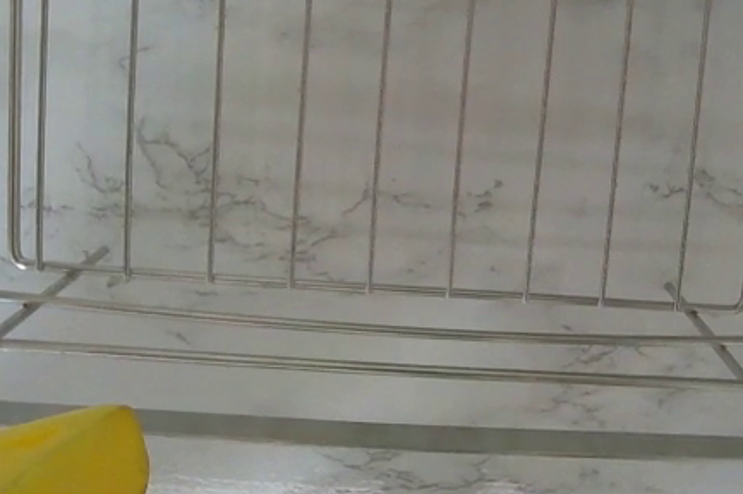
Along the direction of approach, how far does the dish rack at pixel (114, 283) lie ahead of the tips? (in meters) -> 0.160 meters
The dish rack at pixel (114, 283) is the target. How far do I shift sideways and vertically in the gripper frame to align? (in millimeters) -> left by 149 millimeters and down by 80 millimeters
